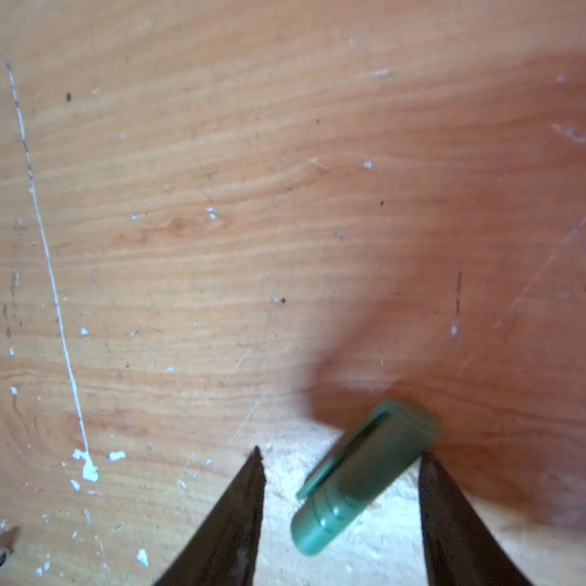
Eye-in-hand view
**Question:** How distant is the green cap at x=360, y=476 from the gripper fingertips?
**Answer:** 0.3 in

